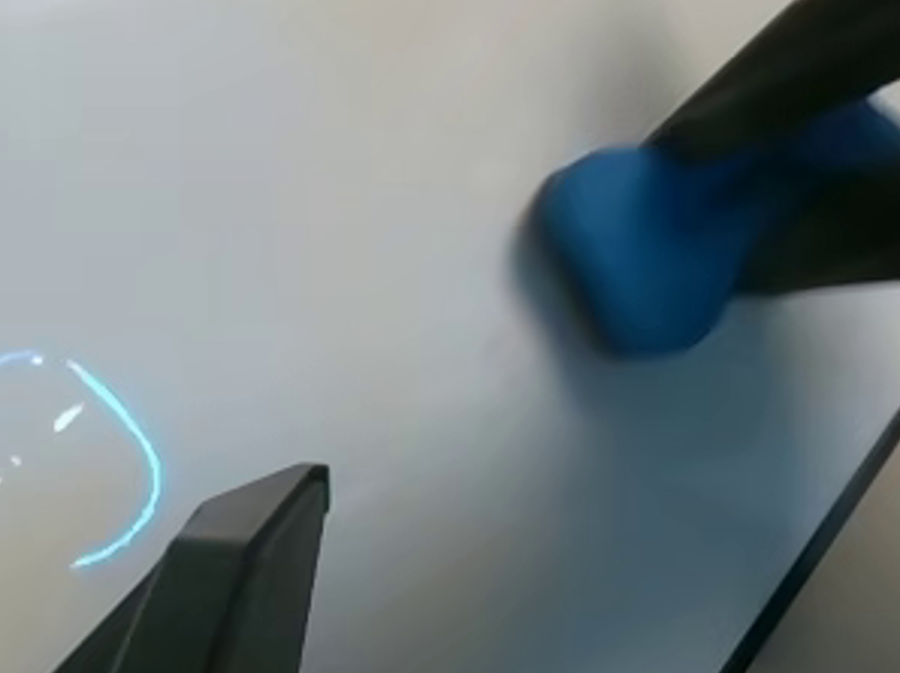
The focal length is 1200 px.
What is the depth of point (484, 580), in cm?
21.4
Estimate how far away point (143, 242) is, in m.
0.165
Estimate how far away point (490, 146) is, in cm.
21.6
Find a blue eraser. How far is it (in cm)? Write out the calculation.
Location: (647, 227)
Edge pixels: (575, 287), (882, 112)
Apparent size = √((882 − 575)² + (287 − 112)²) = 353 px
Actual size ≈ 6.9 cm
Depth = focal length × actual size ÷ apparent size = 1200 × 6.9 ÷ 353 = 23.5 cm
